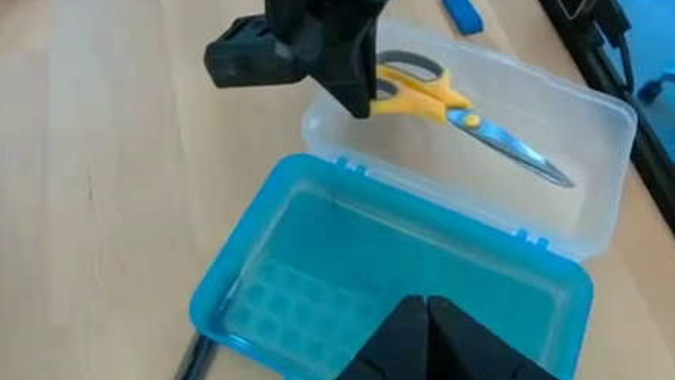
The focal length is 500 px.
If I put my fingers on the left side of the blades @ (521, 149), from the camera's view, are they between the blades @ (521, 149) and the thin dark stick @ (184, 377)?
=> Yes
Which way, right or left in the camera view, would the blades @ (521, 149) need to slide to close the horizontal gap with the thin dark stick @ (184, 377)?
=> Left
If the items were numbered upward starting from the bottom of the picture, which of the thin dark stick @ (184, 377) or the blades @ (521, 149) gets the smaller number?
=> The thin dark stick
